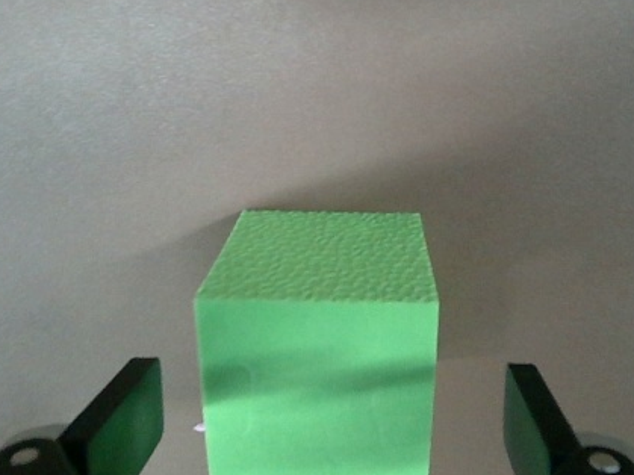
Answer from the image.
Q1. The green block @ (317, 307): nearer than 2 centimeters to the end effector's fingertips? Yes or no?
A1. No

